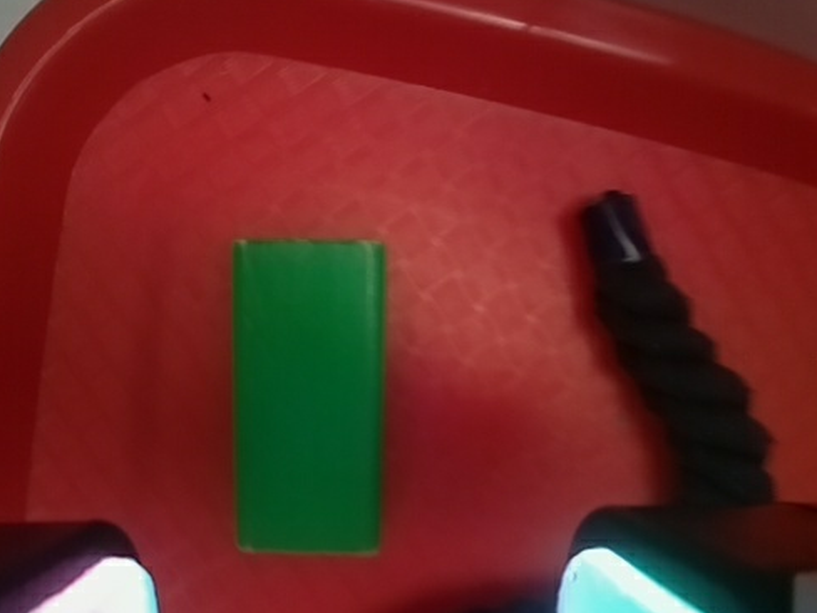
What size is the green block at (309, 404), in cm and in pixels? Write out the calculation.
Real size ≈ 7.4 cm
Endpoints: (309, 242), (309, 551)
Apparent size = 551 - 242 = 309 px
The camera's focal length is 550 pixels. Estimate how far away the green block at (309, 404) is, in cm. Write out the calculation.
Distance from the camera = focal length * real size / apparent size = 550 * 7.4 / 309 = 13.2 cm
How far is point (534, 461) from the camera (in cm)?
14.6
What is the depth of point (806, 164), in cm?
13.7
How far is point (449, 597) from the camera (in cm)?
14.7
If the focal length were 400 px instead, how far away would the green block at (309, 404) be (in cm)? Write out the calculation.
Distance from the camera = focal length * real size / apparent size = 400 * 7.4 / 309 = 9.6 cm
